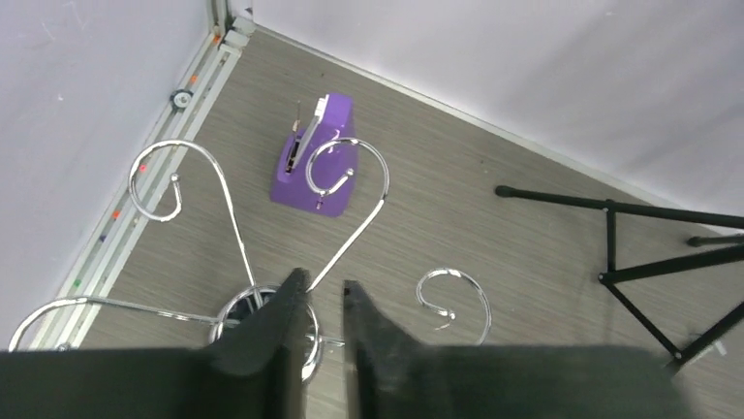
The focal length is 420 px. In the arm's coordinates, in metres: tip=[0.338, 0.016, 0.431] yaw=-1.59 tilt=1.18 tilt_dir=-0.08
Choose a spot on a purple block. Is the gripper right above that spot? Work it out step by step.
Purple block: at (331, 123)
Going straight down, the gripper lands at: (275, 343)
Offset right in the image ≈ 0.040 m
Offset up in the image ≈ 0.204 m
Image right, in the arm's axes = (cos(yaw), sin(yaw)) = (cos(-1.59), sin(-1.59)) = (-0.019, -1.000)
Image up, in the arm's axes = (-sin(yaw), cos(yaw)) = (1.000, -0.019)
Move = offset right × image right + offset up × image up = 0.040 × (-0.019, -1.000) + 0.204 × (1.000, -0.019) = (0.203, -0.044) m
Target = tip + move = (0.338, 0.016) + (0.203, -0.044) = (0.541, -0.028) m
Distance to move = √(0.203² + (-0.044)²) = 0.208 m
Lined up (within 0.02 m)? 0.208 ≥ 0.02, so no
